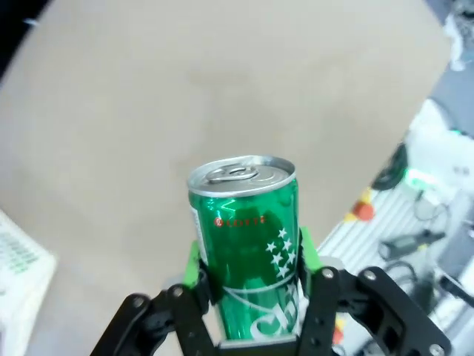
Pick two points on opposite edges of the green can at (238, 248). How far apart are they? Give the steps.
Physical size ≈ 4.5 cm
Endpoints: (201, 252), (298, 244)
Apparent size = √((298 - 201)² + (252 - 244)²) = 97 px
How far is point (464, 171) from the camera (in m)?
0.385
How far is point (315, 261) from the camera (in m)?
0.118
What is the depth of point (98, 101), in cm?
33.4
